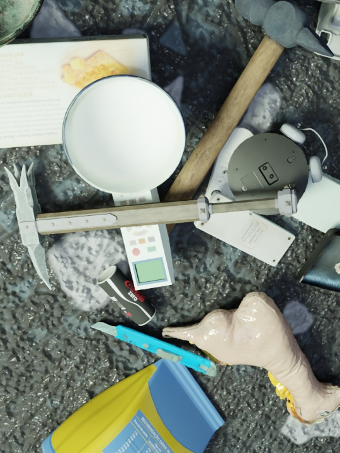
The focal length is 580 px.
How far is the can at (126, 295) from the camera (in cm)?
72.6
